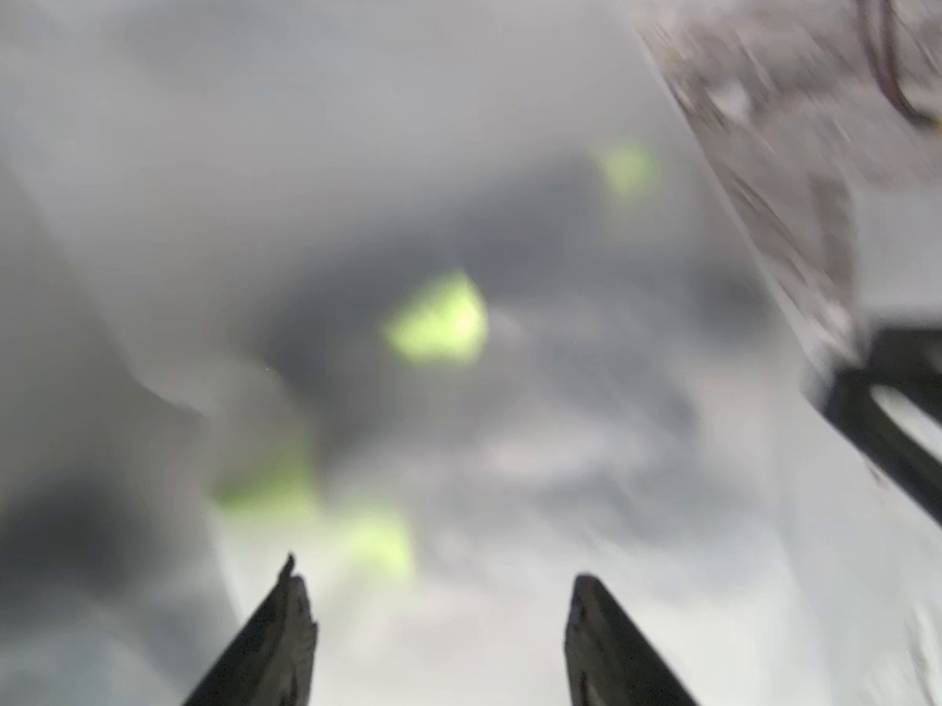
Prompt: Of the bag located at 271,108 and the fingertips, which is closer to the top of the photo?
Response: the bag located at 271,108

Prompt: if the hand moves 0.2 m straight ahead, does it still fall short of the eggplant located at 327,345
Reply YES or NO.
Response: NO

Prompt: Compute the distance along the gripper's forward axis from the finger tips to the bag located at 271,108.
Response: about 0.145 m

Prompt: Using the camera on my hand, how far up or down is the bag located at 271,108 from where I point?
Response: up by 0.062 m

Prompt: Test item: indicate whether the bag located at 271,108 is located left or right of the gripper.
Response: left

